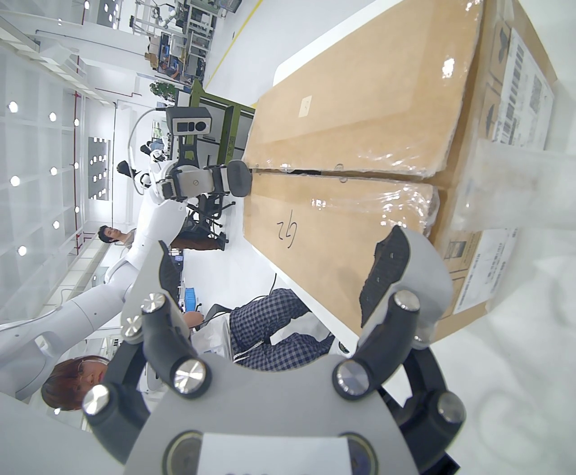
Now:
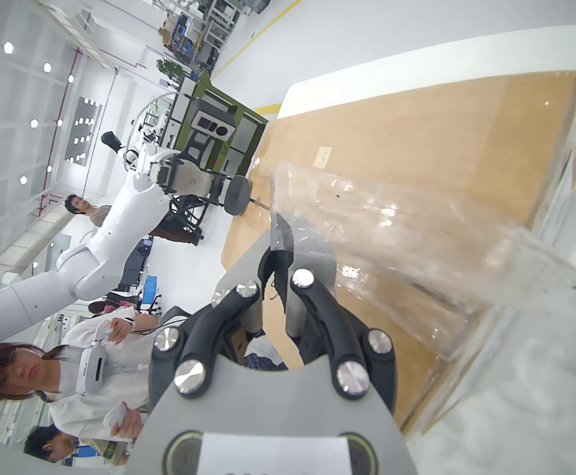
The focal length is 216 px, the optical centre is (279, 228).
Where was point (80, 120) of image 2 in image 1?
[94, 159]
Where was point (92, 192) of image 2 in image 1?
[120, 223]
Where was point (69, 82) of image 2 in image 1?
[76, 126]
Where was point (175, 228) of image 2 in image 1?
[200, 237]
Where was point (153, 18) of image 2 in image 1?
[137, 45]
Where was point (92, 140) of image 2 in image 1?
[108, 174]
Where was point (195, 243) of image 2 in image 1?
[222, 248]
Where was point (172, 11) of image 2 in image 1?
[152, 34]
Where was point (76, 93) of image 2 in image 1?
[84, 134]
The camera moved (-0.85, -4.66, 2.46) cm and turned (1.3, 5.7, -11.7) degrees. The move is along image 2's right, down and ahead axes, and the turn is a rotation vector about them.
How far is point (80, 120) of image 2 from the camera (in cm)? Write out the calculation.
Same point in image 1: (94, 159)
Lens distortion: too large to triangulate
Depth by eye ≈ 515.6 cm
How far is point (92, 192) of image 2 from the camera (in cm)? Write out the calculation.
Same point in image 1: (120, 223)
Lens distortion: small
Without the rotation = (120, 223) rotated by (-1.3, -5.7, 11.7) degrees = (89, 191)
Parallax in x = 89 - 92 = -3 px, too small to triangulate
Depth by eye ≈ 541.5 cm
